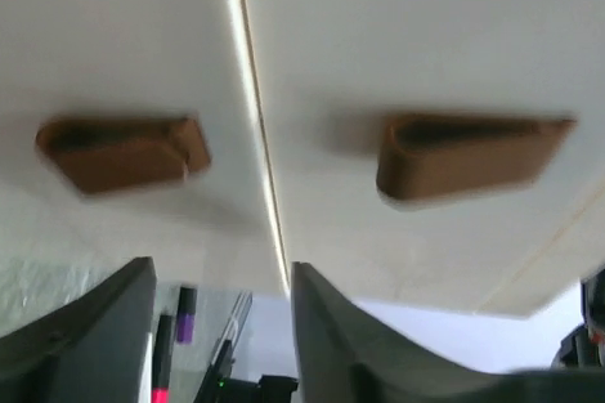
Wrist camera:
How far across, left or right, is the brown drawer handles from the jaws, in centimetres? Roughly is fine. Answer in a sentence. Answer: That's 2 cm to the left.
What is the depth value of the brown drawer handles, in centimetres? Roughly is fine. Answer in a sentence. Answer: The depth is 12 cm.
